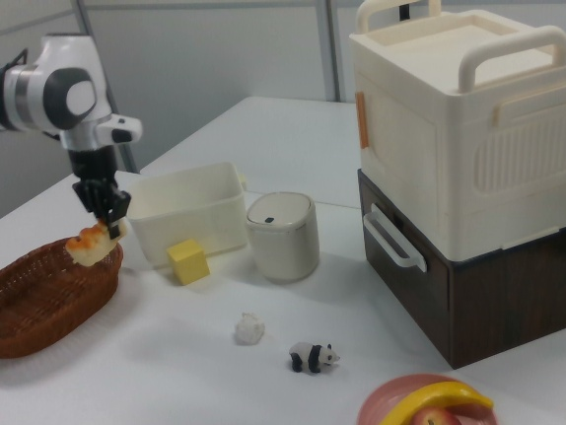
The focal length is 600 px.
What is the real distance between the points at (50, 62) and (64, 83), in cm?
4.4
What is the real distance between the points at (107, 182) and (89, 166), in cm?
4.3
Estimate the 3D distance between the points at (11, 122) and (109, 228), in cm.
26.6
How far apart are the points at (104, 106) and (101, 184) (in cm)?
14.0
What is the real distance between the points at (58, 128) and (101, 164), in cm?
12.8
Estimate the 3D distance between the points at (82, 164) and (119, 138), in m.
0.078
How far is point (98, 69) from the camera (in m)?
0.962
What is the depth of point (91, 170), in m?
1.014
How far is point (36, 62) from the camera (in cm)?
88.6
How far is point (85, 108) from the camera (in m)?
0.913
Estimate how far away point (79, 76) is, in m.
0.902
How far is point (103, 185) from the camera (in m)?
1.043
